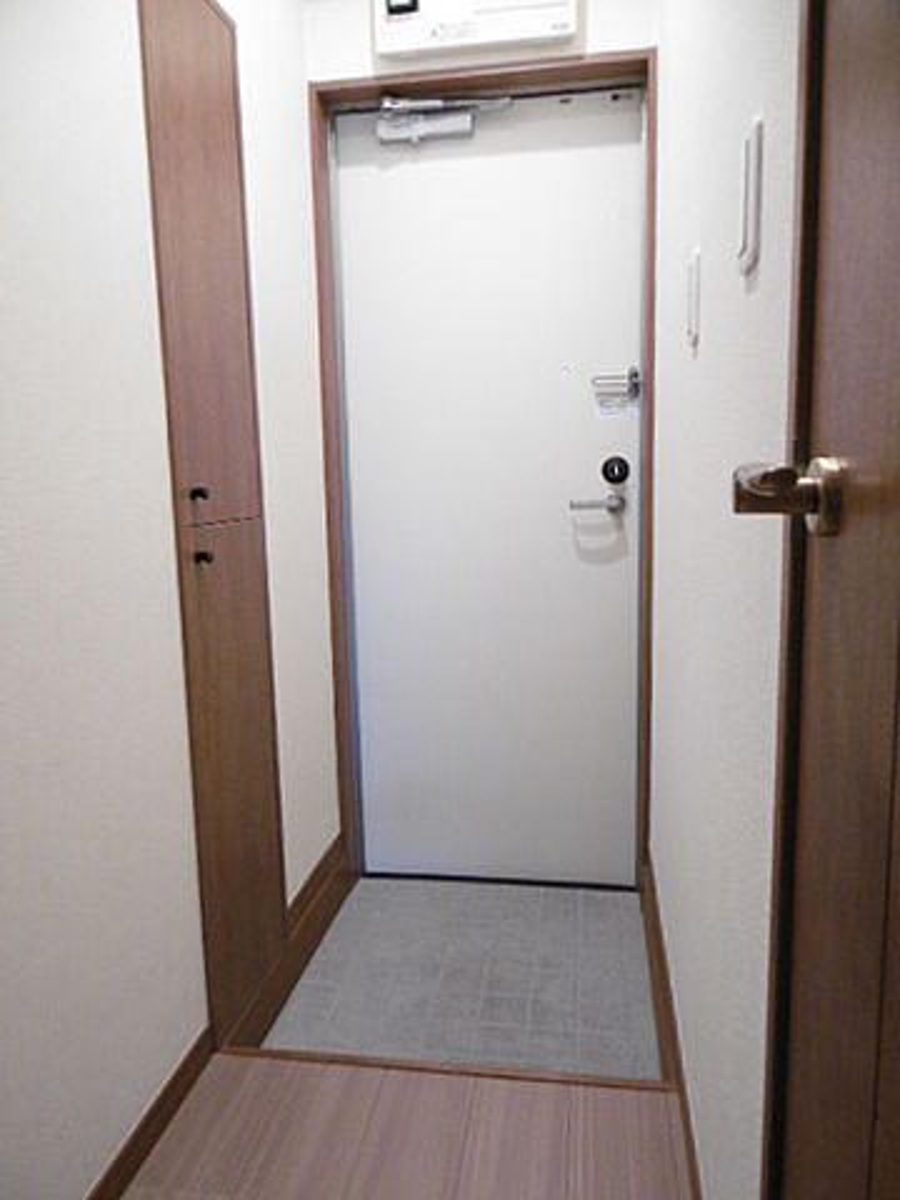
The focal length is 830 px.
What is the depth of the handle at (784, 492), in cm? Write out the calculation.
Endpoints: (732, 496), (845, 496)
Real size: about 7.0 cm
Apparent size = 845 - 732 = 113 px
Distance from the camera = focal length * real size / apparent size = 830 * 7.0 / 113 = 51.4 cm
